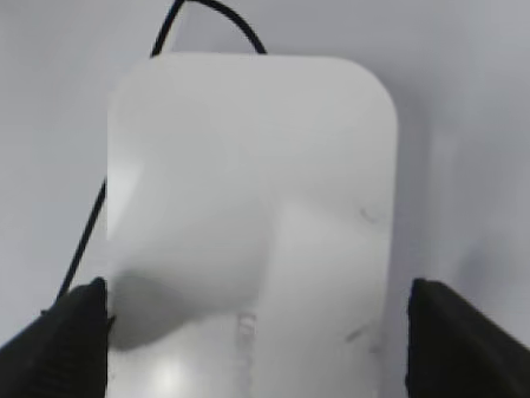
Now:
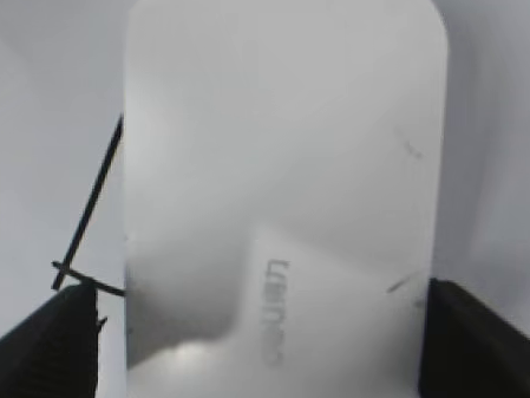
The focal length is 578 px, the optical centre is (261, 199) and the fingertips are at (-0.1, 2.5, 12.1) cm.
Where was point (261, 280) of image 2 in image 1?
[232, 331]
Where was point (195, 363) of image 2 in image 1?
out of view
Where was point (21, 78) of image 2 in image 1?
[13, 143]
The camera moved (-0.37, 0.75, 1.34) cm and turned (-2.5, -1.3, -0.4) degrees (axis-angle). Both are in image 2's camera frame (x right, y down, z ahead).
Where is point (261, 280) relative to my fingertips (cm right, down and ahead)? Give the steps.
In image 1: (232, 331)
Lens distortion: small
With the camera's turn undone = (232, 331) rotated by (2.5, 1.3, 0.4) degrees = (245, 304)
Disparity in y = 304 - 280 = 24 px
Pixels from centre = 304 - 199 = 105 px
Depth = (focal length * move down - pixels from centre * move ahead) / disparity = (578 * 0.75 - 105 * 1.34) / 24 = (433.5 - 140.7) / 24 = 292.8 / 24 = 12.2 cm
Right of the camera = (x - centre x) * depth / focal length = (261 - 261) * 12.2 / 578 = 0.0 cm
Down from the camera = (y - centre y) * depth / focal length = (280 - 199) * 12.2 / 578 = 1.7 cm
Offset = (right, down, depth) - fingertips = (0.0, 1.7, 12.2) - (-0.1, 2.5, 12.1) = (0.1, -0.8, 0.1) cm
If I closed now, would that point be between the fingertips? yes
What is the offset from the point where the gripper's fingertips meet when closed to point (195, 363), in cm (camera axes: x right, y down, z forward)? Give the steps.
In image 1: out of view, so can't triangulate
Depth by eye ≈ 11.7 cm
Right of the camera = (x - centre x) * depth / focal length = (195 - 261) * 11.7 / 578 = -1.3 cm
Down from the camera = (y - centre y) * depth / focal length = (363 - 199) * 11.7 / 578 = 3.3 cm
Offset = (right, down, depth) - fingertips = (-1.3, 3.3, 11.7) - (-0.1, 2.5, 12.1) = (-1.2, 0.8, -0.4) cm
If I closed now, would that point be between the fingertips? yes
